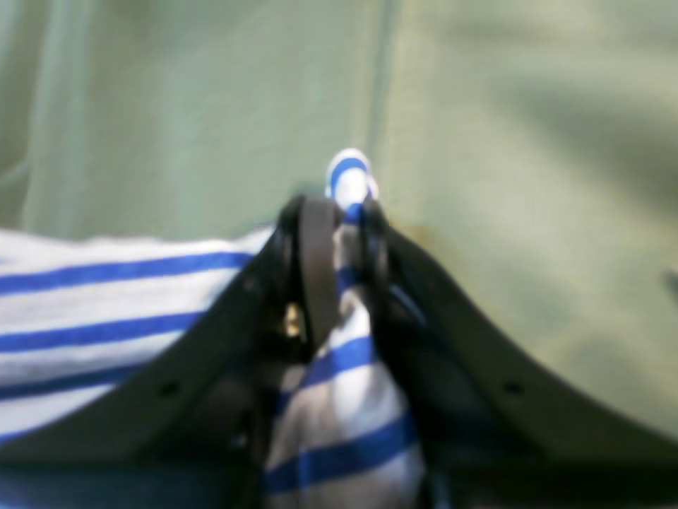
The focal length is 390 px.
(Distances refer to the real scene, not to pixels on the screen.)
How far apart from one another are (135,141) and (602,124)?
16.4cm

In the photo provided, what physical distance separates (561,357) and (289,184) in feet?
0.349

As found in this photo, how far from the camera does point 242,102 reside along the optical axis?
0.142m

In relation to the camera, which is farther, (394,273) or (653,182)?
(653,182)

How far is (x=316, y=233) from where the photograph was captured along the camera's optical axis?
0.102 meters

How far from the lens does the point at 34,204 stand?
144 millimetres

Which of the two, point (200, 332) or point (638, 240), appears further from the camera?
point (638, 240)

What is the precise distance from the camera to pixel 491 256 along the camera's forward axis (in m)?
0.128

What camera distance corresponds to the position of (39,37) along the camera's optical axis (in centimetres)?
15.3

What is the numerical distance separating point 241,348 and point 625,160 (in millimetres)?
133

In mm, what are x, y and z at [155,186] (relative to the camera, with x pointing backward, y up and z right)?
(-141, 24, -66)

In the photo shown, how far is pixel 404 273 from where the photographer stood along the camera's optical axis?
86 millimetres

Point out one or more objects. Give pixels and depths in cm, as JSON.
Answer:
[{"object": "t-shirt", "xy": [69, 310], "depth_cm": 12.1}]

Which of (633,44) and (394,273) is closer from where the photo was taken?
(394,273)

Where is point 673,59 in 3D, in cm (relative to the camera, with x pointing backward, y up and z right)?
(-12.5, 6.5, 11.1)

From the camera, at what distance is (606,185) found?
0.125 metres

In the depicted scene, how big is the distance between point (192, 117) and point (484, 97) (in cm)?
10.5

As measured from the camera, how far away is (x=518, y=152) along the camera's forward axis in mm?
130
